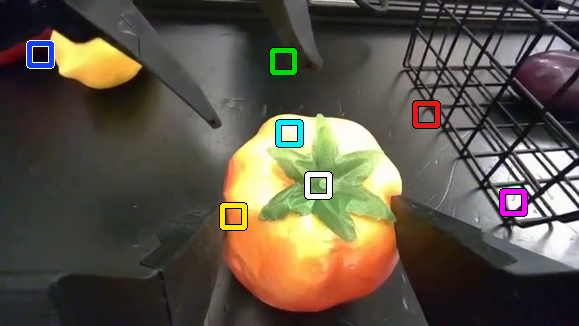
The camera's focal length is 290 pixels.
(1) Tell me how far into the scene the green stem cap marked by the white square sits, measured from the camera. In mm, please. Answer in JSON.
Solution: {"value_mm": 102}
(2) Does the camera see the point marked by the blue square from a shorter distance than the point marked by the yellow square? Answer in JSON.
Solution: {"value": false}
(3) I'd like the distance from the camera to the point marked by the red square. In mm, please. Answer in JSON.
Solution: {"value_mm": 225}
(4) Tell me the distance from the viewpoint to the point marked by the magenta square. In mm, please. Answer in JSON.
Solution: {"value_mm": 182}
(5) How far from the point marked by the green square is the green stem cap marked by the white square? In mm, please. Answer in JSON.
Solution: {"value_mm": 175}
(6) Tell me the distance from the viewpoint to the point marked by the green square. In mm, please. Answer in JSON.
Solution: {"value_mm": 250}
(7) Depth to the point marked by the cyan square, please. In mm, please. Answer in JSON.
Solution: {"value_mm": 119}
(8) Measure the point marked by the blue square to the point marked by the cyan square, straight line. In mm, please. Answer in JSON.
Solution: {"value_mm": 233}
